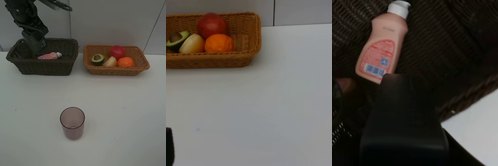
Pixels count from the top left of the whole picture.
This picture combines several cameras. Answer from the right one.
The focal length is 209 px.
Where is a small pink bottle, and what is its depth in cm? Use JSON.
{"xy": [383, 55], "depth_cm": 28.0}
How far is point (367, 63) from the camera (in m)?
0.28
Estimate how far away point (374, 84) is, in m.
0.32
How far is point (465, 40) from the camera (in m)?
0.29
